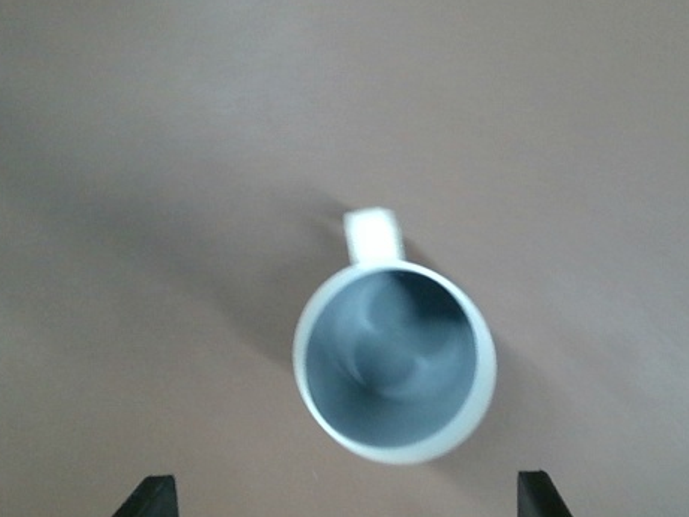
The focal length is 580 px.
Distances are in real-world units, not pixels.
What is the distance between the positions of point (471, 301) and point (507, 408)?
0.065 metres

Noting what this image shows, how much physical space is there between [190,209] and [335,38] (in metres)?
0.134

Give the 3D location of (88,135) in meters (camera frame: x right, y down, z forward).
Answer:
(-0.156, -0.075, 0.368)

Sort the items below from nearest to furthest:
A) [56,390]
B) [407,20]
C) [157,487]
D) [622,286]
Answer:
[157,487] < [622,286] < [407,20] < [56,390]

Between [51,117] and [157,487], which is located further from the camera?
[51,117]

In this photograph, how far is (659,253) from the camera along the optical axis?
314mm

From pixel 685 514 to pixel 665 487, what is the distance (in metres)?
0.018

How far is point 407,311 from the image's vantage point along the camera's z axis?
330mm

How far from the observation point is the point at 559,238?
323mm

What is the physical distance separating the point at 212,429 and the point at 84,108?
0.212 m

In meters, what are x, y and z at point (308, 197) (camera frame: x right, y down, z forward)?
(-0.021, -0.036, 0.346)

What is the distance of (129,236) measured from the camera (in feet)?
1.184

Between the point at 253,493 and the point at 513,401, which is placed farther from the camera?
the point at 253,493

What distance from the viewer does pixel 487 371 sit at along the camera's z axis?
30.9cm

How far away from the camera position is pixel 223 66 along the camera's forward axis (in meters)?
0.357

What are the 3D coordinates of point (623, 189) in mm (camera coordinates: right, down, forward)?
(159, -40, 319)

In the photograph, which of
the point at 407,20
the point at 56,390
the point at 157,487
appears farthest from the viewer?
the point at 56,390

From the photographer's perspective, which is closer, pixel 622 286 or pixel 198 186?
pixel 622 286

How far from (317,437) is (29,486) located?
0.182 metres

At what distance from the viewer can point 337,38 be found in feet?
1.138

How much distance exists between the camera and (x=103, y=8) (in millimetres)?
370

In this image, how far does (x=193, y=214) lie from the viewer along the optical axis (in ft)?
1.167

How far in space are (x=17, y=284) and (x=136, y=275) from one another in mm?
77
